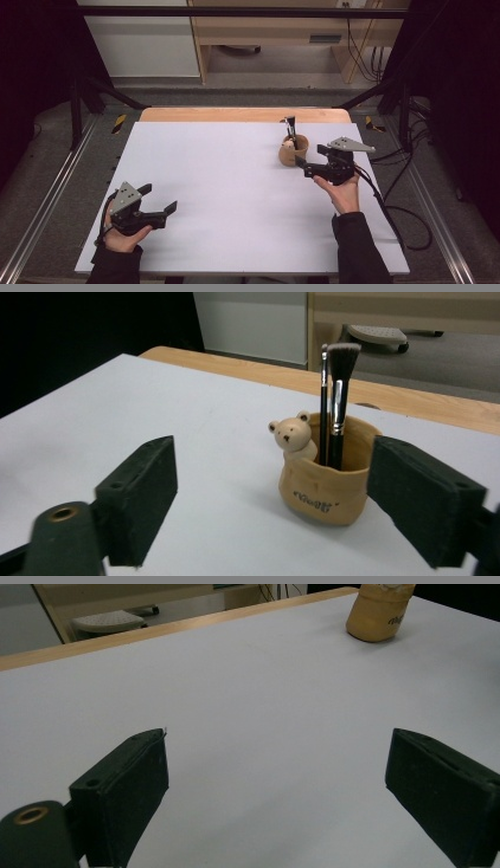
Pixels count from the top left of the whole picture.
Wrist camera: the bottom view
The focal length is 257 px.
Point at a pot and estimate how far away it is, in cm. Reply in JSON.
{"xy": [378, 613], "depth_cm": 36.7}
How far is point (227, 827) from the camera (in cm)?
18.3
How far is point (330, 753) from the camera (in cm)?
23.5
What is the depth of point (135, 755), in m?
0.075
